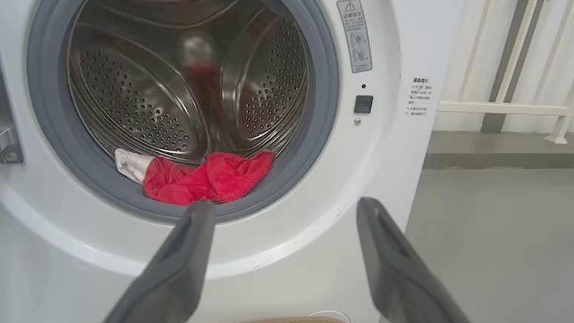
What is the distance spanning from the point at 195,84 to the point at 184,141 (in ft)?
0.383

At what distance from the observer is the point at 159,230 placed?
43.9 cm

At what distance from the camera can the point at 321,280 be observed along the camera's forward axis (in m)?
0.507

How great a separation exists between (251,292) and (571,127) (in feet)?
5.808

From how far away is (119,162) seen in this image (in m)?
0.442

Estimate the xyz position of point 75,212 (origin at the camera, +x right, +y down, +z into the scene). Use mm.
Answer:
(-235, 57, 405)

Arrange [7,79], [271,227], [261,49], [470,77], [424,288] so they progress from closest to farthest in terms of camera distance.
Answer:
[424,288], [7,79], [271,227], [261,49], [470,77]

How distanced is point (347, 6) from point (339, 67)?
63 mm

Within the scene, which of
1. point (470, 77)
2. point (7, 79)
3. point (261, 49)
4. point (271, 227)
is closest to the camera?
point (7, 79)

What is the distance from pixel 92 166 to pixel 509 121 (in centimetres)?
172.2

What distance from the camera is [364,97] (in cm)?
41.9

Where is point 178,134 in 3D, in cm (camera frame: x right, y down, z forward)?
(-21.2, -5.2, 71.9)

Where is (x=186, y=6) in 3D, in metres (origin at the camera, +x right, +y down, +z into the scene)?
(-0.161, -0.251, 0.583)

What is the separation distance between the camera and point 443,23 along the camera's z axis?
0.381m

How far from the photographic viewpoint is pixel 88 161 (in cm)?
38.7

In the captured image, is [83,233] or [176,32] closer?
[83,233]

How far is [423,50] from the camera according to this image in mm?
389

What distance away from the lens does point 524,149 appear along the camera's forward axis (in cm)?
147.3

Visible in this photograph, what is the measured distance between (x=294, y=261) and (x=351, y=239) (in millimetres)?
80

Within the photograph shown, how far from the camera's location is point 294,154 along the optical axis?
1.435 feet

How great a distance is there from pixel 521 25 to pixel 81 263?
5.235ft

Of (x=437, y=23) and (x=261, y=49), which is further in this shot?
(x=261, y=49)

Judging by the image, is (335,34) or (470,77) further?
(470,77)
